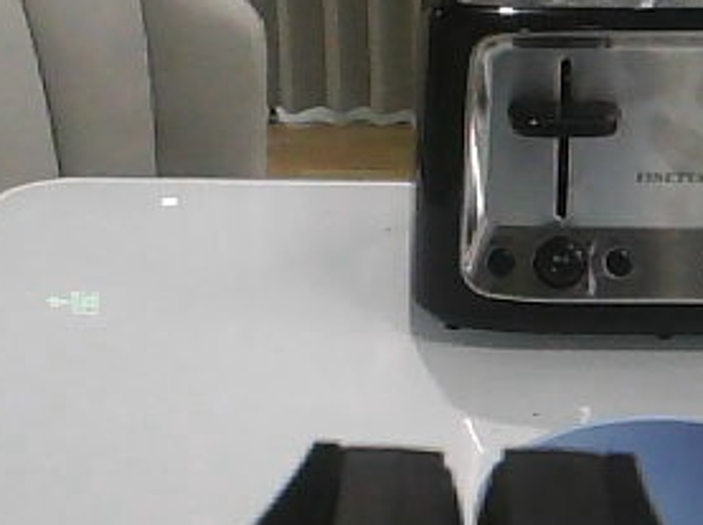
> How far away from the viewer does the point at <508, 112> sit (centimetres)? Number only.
60.3
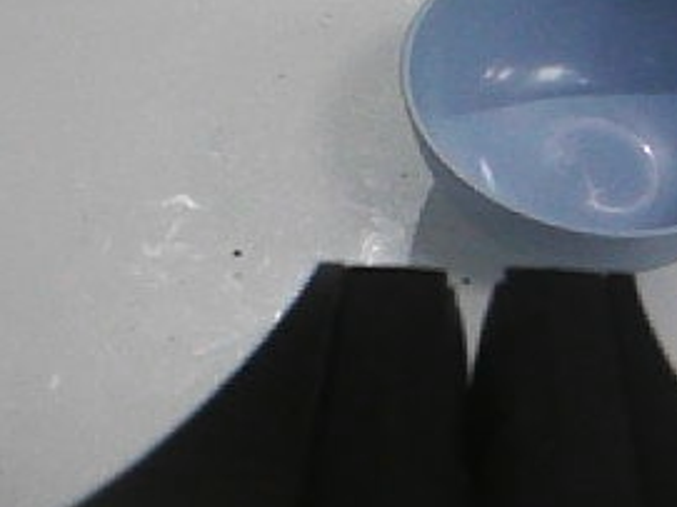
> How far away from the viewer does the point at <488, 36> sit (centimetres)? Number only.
44.0
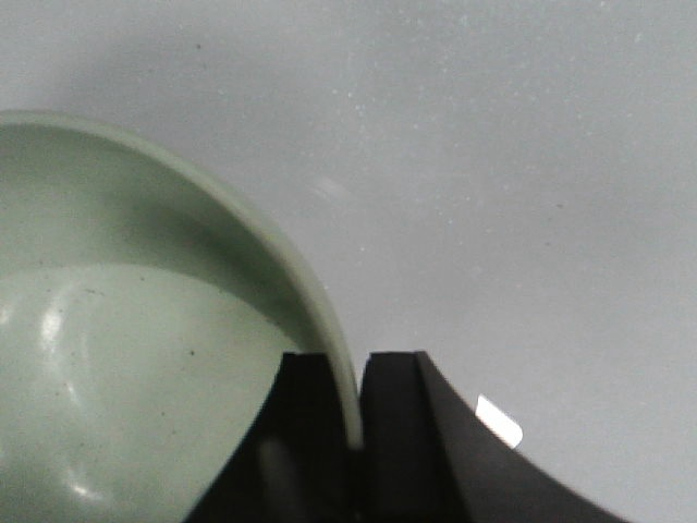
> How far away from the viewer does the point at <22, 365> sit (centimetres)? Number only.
14.3
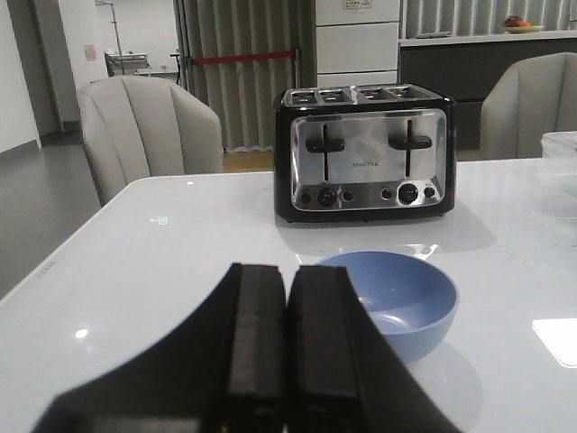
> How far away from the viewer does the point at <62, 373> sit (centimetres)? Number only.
39.0
